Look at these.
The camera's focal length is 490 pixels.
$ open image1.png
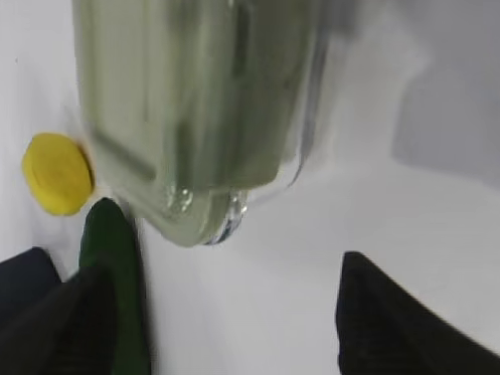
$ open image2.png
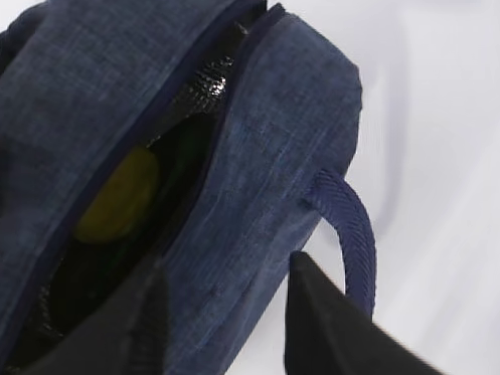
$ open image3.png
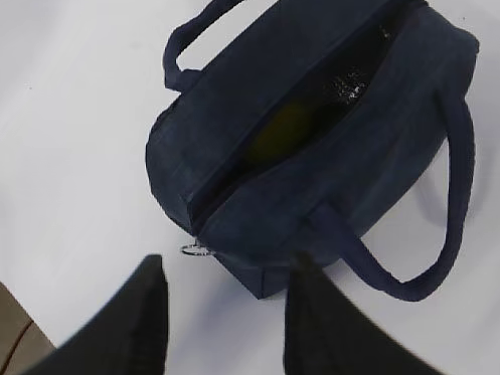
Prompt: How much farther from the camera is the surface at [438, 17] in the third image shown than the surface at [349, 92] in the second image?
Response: 12.0 cm

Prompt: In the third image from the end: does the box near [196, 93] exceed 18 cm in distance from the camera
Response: nope

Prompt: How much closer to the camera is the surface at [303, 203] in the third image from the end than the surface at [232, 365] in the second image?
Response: 16.3 cm

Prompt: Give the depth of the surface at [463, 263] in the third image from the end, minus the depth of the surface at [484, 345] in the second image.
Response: -21.3 cm

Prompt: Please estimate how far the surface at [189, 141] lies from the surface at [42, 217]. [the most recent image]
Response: 27.4 cm

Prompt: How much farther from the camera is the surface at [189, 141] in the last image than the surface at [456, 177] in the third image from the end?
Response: 14.3 cm

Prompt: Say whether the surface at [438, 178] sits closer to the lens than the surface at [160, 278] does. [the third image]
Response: nope

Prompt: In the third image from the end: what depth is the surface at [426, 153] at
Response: 15.0 cm

